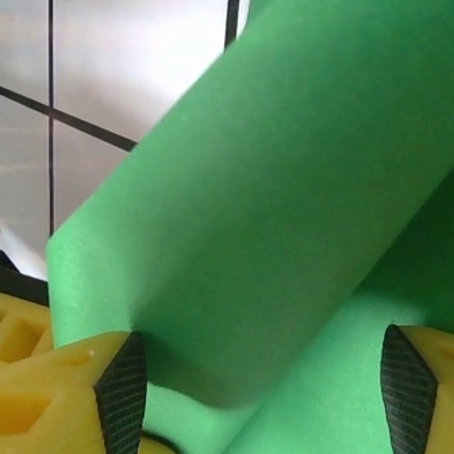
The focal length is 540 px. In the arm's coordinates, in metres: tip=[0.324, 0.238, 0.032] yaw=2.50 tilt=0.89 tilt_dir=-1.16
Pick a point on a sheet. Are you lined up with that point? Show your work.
Sheet: pixel (361, 129)
Where the gripper would land, going straight down: (264, 356)
Gap right in the picture: about 0.023 m
Gap up in the picture: about 0.040 m
Picture right, in the arm's axes = (cos(yaw), sin(yaw)) = (cos(2.50), sin(2.50)) = (-0.801, 0.598)
Picture up, in the arm's axes = (-sin(yaw), cos(yaw)) = (-0.598, -0.801)
Move = gap right * picture right + gap up * picture up = 0.023 * (-0.801, 0.598) + 0.040 * (-0.598, -0.801) = (-0.042, -0.018) m
Goal = tip + move = (0.324, 0.238) + (-0.042, -0.018) = (0.282, 0.220) m
Distance to move = sqrt((-0.042)^2 + (-0.018)^2) = 0.046 m
Lined up (within 0.02 m)? 0.046 >= 0.02, so no
